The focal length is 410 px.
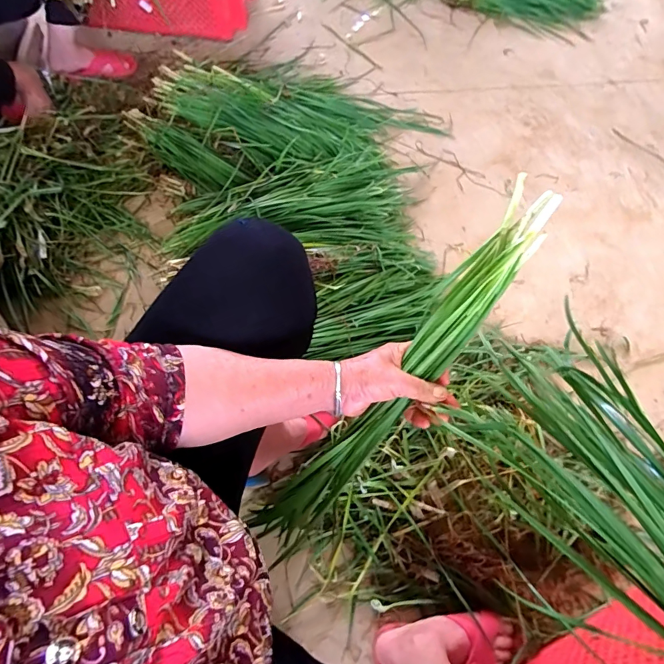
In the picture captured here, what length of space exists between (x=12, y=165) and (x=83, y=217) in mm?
212

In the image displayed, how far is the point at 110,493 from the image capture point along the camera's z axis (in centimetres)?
26.2

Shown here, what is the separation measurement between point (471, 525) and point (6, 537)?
0.667 metres

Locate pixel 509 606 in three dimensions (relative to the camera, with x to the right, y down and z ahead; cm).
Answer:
(29.8, 46.0, 68.7)

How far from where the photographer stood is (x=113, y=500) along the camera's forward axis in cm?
26.1

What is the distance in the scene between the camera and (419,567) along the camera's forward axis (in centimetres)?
71.5

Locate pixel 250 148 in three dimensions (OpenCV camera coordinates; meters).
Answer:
(-0.204, -0.458, 1.023)

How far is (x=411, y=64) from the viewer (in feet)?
4.311

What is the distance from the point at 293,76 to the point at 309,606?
55.60 inches

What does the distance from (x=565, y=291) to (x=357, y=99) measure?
83.0cm

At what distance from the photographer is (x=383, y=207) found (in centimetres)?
103.5

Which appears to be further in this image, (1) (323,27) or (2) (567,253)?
(1) (323,27)

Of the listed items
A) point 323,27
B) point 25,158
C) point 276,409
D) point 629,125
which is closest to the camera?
point 276,409

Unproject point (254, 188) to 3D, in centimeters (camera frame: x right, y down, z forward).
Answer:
(-18.6, -34.4, 98.1)

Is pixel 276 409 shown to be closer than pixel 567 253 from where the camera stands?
Yes

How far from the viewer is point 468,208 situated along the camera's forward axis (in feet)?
3.536

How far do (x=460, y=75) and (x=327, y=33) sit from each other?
18.57 inches

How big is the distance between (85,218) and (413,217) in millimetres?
836

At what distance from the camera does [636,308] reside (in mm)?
988

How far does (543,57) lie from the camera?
137.1cm

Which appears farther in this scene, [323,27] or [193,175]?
[323,27]

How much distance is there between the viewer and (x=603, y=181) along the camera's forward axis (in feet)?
3.789

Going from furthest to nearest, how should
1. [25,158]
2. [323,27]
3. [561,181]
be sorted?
1. [323,27]
2. [561,181]
3. [25,158]
